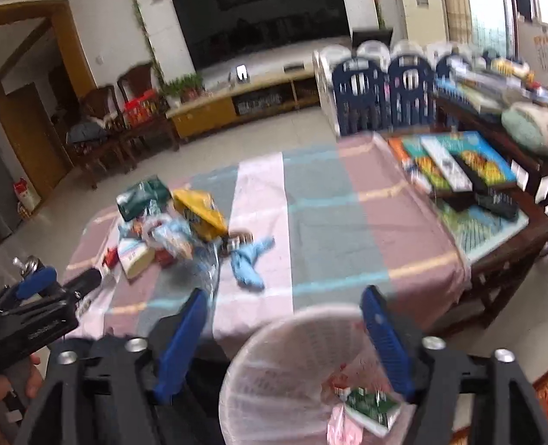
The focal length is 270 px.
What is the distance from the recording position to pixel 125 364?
0.075 m

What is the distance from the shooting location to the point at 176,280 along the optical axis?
0.490m

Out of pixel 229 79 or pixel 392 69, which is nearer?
pixel 392 69

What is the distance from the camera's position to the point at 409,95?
1469 mm

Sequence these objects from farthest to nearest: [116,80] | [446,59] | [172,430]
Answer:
[116,80] > [446,59] > [172,430]

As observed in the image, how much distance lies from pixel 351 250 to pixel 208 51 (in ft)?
8.796

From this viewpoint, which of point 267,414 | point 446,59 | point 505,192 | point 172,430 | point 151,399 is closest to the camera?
point 151,399

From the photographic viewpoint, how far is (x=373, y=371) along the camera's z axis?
36.0cm

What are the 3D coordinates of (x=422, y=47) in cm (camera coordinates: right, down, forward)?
(144.0, -173.6, 189.4)

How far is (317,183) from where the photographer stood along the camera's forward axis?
2.001ft

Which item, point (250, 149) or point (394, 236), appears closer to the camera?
point (394, 236)

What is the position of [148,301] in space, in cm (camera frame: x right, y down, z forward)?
(-24.4, 15.3, 46.0)

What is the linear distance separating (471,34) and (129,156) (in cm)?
384.8

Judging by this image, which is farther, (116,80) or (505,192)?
(116,80)

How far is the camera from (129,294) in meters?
0.489

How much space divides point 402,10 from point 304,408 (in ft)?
9.977

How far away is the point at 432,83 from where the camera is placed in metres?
1.390

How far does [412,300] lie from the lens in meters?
0.354

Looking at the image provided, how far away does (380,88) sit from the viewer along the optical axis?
4.802ft

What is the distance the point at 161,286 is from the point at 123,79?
2936mm

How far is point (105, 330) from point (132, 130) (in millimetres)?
2423

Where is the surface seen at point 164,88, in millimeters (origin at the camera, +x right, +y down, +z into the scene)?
(-1087, -1304, 2215)

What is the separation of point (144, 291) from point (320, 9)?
2.823 m
